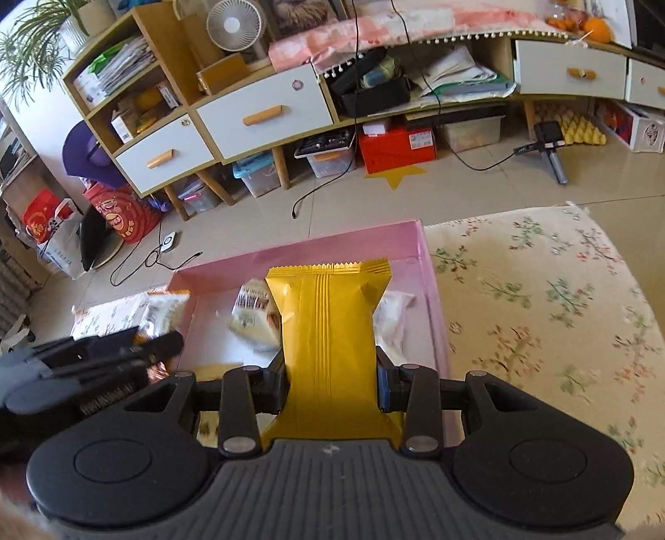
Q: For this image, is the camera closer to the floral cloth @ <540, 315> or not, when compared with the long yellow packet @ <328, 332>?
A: No.
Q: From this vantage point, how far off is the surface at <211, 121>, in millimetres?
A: 774 mm.
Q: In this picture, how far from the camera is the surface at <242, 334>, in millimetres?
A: 234 mm.
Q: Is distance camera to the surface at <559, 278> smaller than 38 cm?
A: Yes.
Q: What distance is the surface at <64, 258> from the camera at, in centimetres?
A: 115 cm.
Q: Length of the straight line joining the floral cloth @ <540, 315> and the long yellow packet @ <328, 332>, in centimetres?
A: 18 cm.
